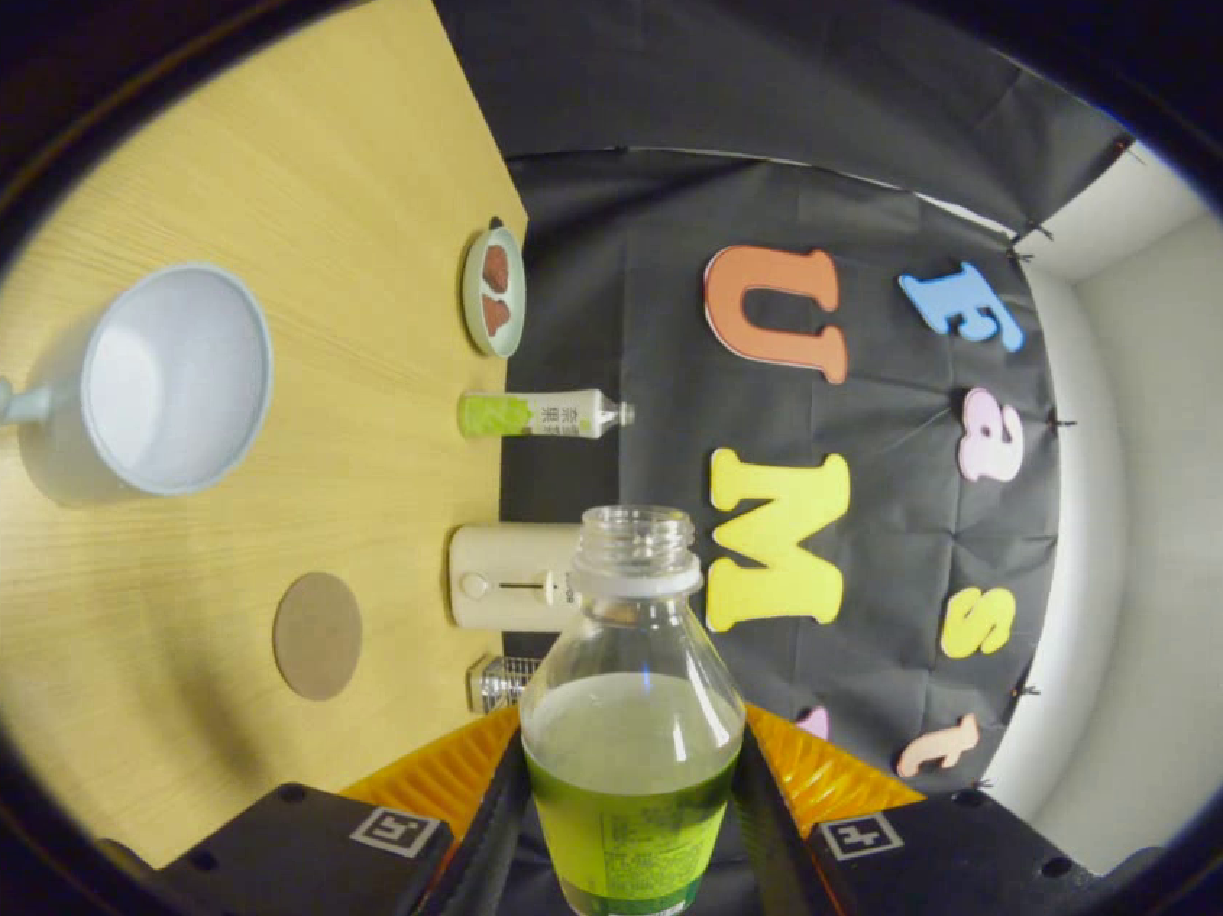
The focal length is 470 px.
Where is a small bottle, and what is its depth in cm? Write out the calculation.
Location: (572, 414)
Edges: (459, 413), (633, 413)
Span in pixels = 633 - 459 = 174 px
True span ≈ 20.7 cm
Distance from the camera = focal length × true span / span in pixels = 470 × 20.7 / 174 = 55.9 cm
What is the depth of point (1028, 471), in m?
0.84
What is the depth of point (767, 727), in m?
0.12
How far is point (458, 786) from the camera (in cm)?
8.7
